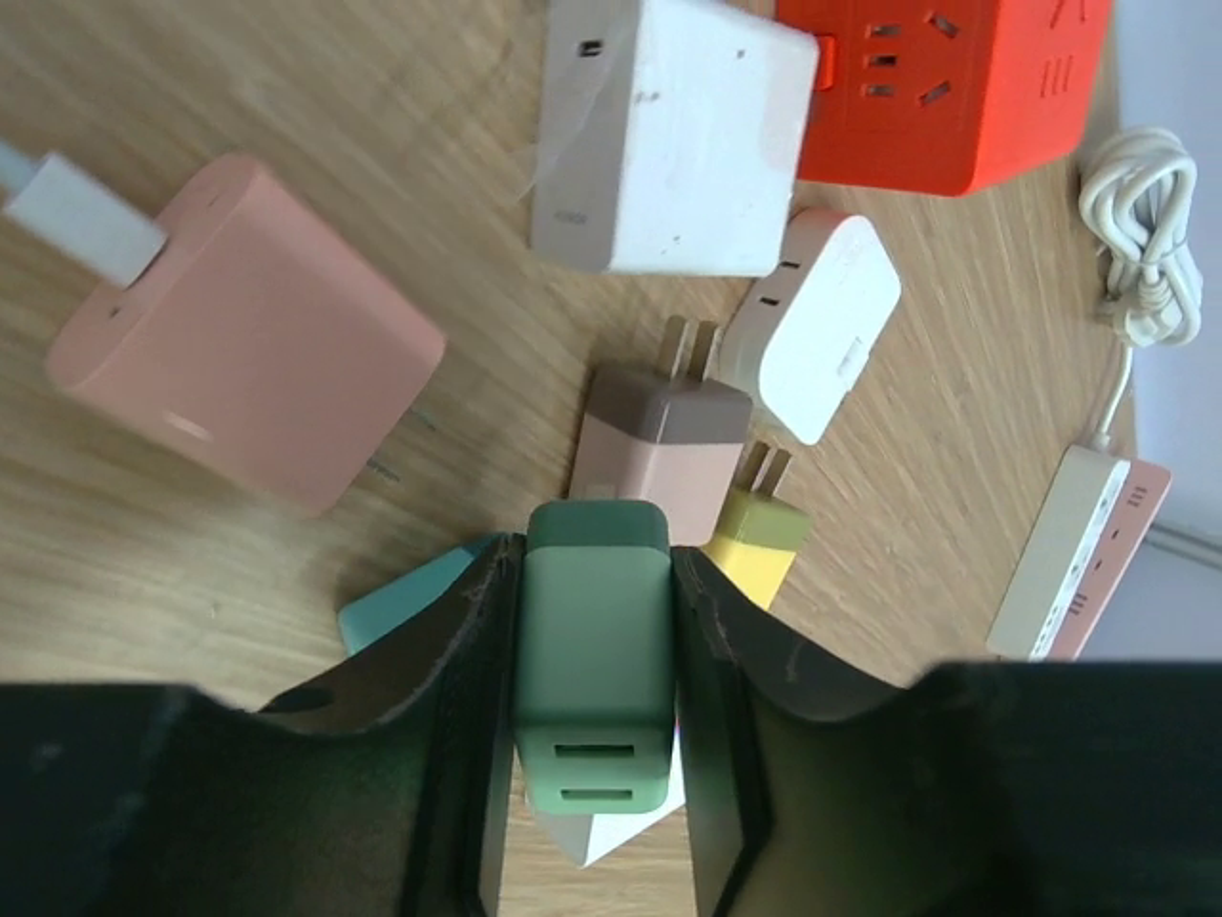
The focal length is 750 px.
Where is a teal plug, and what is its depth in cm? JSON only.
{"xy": [596, 639], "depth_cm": 12.2}
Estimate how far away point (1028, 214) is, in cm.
33.6
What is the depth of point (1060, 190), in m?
0.351
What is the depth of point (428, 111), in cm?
14.2
